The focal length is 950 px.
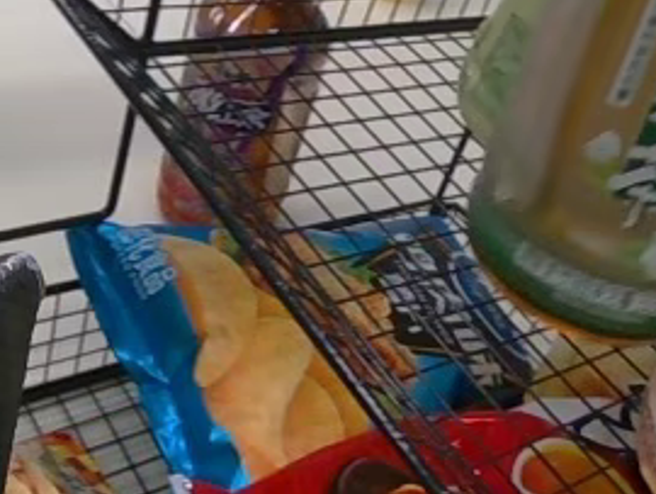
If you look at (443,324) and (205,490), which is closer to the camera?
(205,490)

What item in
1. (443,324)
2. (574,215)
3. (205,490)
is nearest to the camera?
(574,215)

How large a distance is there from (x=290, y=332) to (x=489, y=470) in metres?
0.07

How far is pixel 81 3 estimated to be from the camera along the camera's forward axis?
9.81 inches

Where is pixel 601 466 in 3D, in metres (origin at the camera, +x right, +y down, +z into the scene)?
(0.075, 0.060, 0.266)

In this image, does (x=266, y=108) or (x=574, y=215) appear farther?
(x=266, y=108)

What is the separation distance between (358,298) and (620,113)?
139 millimetres

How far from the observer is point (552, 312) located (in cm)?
21.4

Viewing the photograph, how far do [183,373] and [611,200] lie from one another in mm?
147

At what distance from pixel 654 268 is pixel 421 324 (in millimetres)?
121

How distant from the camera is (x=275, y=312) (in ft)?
0.97

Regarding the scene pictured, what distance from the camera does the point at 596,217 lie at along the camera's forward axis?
0.20 m

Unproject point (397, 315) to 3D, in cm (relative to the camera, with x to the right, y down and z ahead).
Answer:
(2.3, 2.2, 31.4)

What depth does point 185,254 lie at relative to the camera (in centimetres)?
30.4

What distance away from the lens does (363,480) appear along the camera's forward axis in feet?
0.87

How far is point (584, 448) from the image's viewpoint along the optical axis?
0.881 feet

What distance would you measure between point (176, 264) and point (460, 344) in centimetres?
9.8

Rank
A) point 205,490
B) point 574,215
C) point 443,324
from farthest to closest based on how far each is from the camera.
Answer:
point 443,324, point 205,490, point 574,215

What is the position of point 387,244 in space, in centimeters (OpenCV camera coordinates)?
(2.1, -0.1, 33.7)

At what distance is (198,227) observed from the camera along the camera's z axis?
1.045ft

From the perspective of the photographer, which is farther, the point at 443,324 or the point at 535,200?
the point at 443,324

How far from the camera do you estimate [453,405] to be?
0.30 metres

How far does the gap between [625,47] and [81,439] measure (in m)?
0.23
